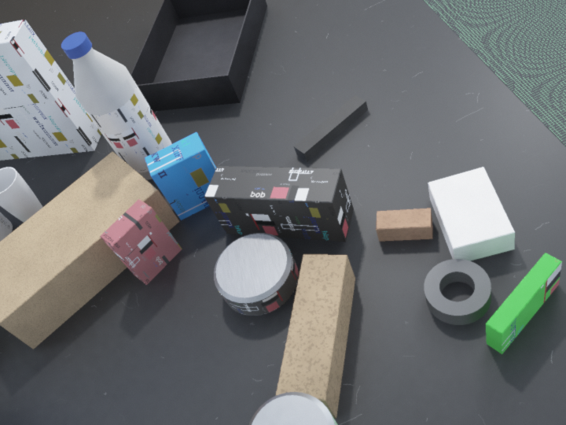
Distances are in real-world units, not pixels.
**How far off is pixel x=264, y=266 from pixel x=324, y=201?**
0.090 m

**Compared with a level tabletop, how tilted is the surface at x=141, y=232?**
90 deg

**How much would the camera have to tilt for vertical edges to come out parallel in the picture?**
49 deg

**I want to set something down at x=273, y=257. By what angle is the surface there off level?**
0 deg

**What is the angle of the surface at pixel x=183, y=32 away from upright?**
90 deg

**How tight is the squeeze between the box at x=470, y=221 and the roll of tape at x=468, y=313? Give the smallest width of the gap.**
0.005 m

